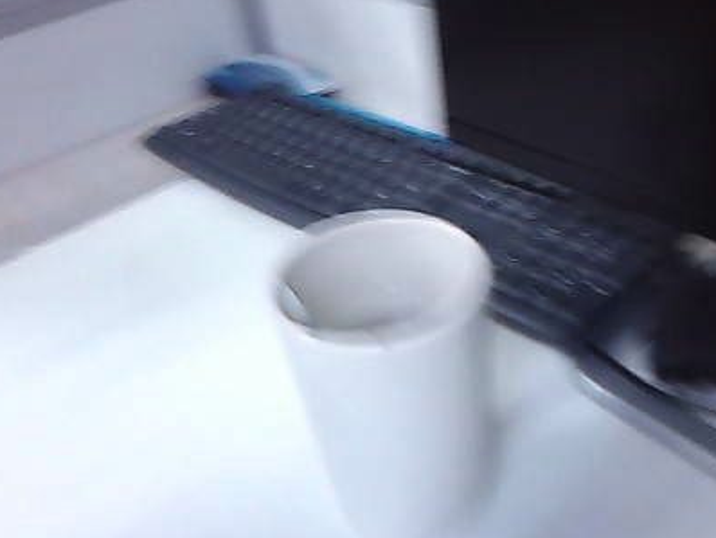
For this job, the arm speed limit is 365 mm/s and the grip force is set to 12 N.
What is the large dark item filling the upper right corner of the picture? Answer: A black, screen-like panel
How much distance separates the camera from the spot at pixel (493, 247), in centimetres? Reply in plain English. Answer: Looks like 47.5 cm.
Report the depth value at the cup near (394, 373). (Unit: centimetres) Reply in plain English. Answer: Somewhere near 28.2 cm.
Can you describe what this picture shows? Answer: A blurry view of a white desk with a white cup in front of a black keyboard, a blue item behind the keyboard, and a large dark panel at the upper right.
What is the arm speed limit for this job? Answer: 365 mm/s
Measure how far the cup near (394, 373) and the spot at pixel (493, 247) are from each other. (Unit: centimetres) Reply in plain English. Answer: ~21.0 cm
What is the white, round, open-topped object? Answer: A cup
